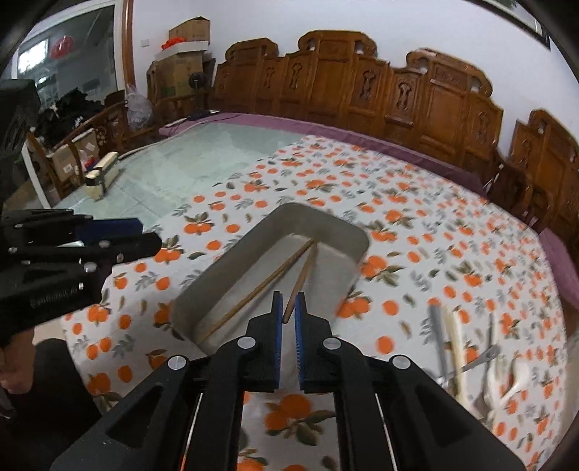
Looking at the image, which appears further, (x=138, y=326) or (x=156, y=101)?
(x=156, y=101)

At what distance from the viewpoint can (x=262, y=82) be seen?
1294mm

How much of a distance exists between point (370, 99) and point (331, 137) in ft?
1.24

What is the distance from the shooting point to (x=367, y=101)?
1.02 meters

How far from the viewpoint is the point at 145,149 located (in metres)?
0.64

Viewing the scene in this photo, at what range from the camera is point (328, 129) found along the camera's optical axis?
1108 millimetres

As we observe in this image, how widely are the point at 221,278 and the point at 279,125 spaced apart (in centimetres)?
116.1

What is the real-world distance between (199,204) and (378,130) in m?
1.11

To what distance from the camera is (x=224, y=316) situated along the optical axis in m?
0.22

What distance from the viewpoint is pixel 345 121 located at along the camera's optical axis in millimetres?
1138

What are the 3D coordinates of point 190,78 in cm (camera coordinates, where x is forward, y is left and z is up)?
(125.8, 76.5, 129.8)

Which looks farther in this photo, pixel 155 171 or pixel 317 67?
pixel 317 67

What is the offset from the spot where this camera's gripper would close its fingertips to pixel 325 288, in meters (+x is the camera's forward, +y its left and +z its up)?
(0.123, -0.042, -0.014)

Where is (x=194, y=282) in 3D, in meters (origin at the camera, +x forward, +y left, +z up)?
(0.191, 0.087, -0.035)

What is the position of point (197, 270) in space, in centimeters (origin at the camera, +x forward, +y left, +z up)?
(26.9, 11.7, -3.3)

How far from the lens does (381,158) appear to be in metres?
0.56

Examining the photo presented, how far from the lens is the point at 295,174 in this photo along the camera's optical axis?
45.8 cm

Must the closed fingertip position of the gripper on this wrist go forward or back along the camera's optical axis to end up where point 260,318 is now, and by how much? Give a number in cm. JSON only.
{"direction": "back", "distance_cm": 2.9}

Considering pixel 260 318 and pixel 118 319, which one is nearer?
pixel 260 318

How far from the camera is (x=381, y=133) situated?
3.472ft

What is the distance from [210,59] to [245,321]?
7.310 ft

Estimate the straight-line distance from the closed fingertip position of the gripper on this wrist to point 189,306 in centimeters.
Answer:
11.7

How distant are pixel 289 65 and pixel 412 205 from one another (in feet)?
4.53

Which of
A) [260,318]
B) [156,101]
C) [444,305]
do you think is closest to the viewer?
[260,318]

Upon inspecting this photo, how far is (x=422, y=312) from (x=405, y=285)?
0.04m

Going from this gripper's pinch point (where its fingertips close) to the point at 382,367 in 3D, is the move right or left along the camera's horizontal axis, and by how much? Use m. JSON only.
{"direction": "right", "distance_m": 0.034}

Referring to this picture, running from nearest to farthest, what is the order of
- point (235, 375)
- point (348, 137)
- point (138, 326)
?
1. point (235, 375)
2. point (138, 326)
3. point (348, 137)
